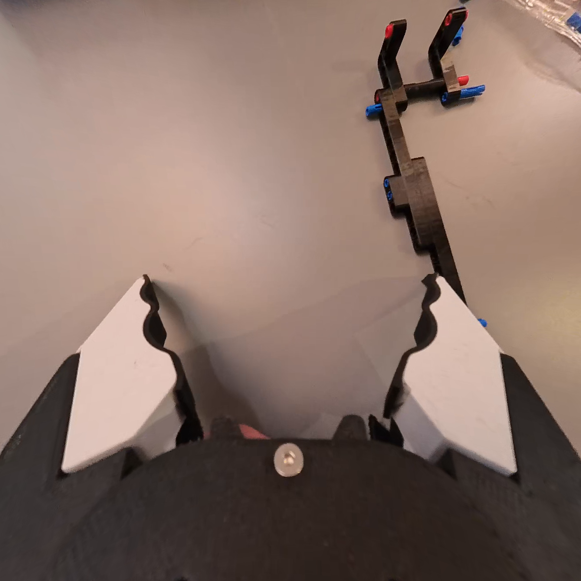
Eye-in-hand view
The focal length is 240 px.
depth of the long black lego assembly at [415, 195]: 138 millimeters
closer to camera (the spot at pixel [8, 380] vs the spot at pixel [140, 93]): the spot at pixel [8, 380]
depth of the spot at pixel [313, 352]: 134 millimeters
the spot at pixel [357, 65] distance to camera: 158 millimeters
less depth (the spot at pixel [512, 364] vs the spot at pixel [322, 416]): the spot at pixel [512, 364]
estimated depth of the spot at pixel [294, 489]: 45 millimeters
3D distance between the spot at pixel [8, 380] and the long black lego assembly at [415, 195]: 247 millimeters
